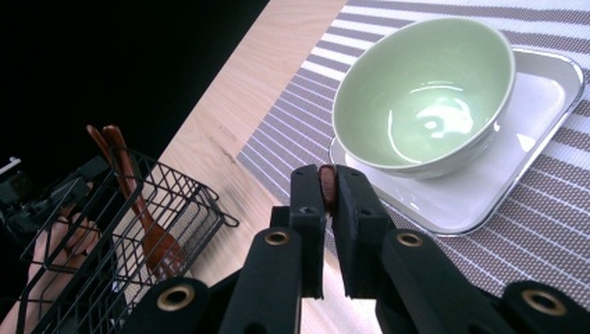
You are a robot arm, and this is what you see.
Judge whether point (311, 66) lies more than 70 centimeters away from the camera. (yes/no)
no

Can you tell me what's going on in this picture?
A dark gripper points toward a light green bowl on a white tray over a striped mat, with a black wire basket holding wooden utensils off to the left.

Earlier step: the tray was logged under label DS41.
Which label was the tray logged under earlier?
Label DS41

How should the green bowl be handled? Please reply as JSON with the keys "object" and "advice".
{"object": "green bowl", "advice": "Grip it gently by the rim and set it down softly, as it may chip or crack."}

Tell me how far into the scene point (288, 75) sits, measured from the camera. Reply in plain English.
Relative to the camera, point (288, 75) sits at a depth of 42.0 centimeters.

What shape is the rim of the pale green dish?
Its rim is round.

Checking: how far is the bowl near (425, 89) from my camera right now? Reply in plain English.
Seen from the camera, the bowl near (425, 89) lies at a depth of 25.8 centimeters.

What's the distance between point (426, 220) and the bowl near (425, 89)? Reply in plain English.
Point (426, 220) and the bowl near (425, 89) are 11.1 centimeters apart.

